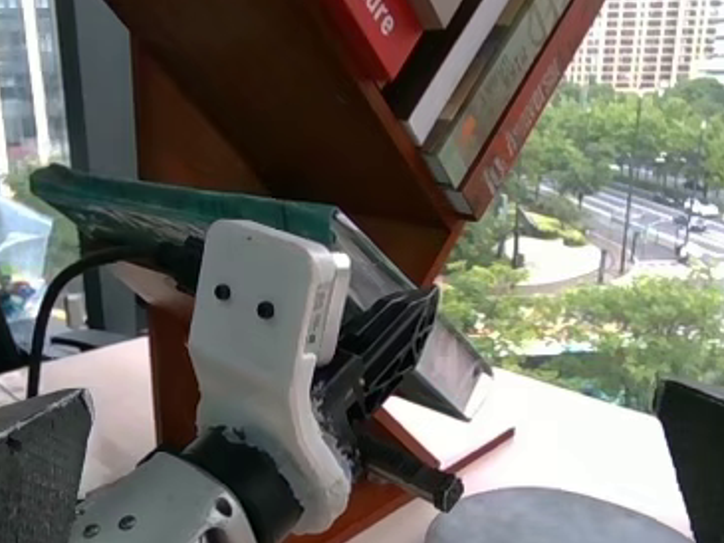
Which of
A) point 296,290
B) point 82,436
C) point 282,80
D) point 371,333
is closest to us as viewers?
point 82,436

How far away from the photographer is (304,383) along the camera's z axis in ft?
0.771

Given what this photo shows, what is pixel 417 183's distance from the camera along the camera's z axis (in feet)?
1.452

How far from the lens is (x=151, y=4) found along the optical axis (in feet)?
1.408

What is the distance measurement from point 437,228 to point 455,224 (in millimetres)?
11

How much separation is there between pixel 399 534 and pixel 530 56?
0.292 meters

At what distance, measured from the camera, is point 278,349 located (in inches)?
9.03

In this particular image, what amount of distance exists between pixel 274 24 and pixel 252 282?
0.653ft

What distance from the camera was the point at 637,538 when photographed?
436 mm

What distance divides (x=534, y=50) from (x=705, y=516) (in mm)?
428

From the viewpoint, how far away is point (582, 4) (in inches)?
20.25

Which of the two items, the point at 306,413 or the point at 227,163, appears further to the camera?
the point at 227,163

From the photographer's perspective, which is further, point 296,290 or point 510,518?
point 510,518

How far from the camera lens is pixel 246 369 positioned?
23.7 centimetres

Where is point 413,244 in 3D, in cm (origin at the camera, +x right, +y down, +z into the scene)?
(3.0, -1.5, 47.0)

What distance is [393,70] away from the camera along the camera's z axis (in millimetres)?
393

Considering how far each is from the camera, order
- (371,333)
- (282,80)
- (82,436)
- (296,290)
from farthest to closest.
(282,80) > (371,333) > (296,290) > (82,436)

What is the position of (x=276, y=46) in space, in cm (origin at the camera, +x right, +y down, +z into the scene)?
(-4.3, -11.3, 40.3)

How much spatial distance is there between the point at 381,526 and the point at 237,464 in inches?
9.87

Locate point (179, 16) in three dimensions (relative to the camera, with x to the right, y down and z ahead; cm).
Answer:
(-9.8, -13.6, 42.5)

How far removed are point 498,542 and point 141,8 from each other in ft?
1.163

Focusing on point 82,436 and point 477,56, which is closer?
point 82,436

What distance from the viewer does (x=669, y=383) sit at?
0.101 meters
